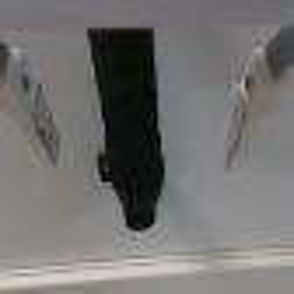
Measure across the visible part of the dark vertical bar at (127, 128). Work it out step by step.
True size ≈ 2.5 cm
Edges: (107, 130), (156, 126)
Size in the image = √((156 − 107)² + (130 − 126)²) = 49 px
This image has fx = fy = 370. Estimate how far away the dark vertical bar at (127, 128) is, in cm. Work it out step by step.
Depth = focal length × true size / size in the image = 370 × 2.5 / 49 = 18.9 cm
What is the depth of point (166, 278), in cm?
33.1
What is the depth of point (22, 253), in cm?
32.8
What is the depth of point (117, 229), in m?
0.33
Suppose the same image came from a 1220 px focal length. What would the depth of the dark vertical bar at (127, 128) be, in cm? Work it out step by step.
Depth = focal length × true size / size in the image = 1220 × 2.5 / 49 = 62.2 cm
